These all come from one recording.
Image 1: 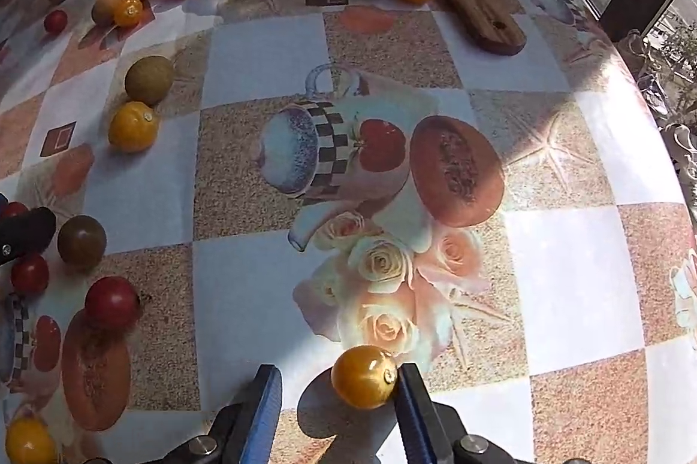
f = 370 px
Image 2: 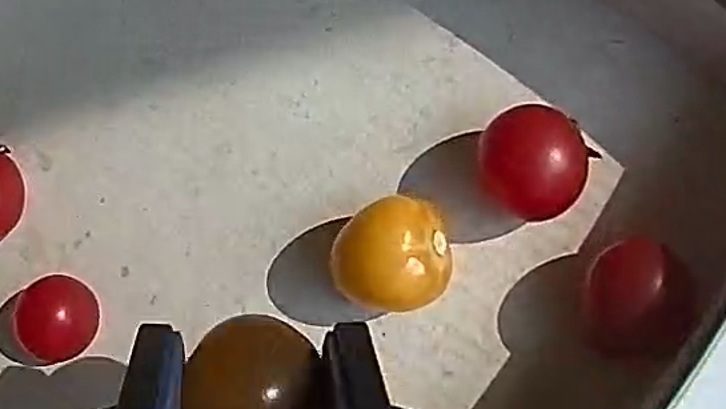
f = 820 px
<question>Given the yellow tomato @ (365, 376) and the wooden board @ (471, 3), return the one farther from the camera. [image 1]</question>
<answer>The wooden board.</answer>
